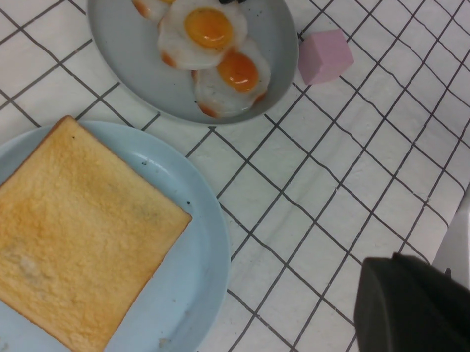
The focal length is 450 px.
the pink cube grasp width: 1.9 inches
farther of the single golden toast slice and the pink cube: the pink cube
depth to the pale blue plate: 13.5 inches
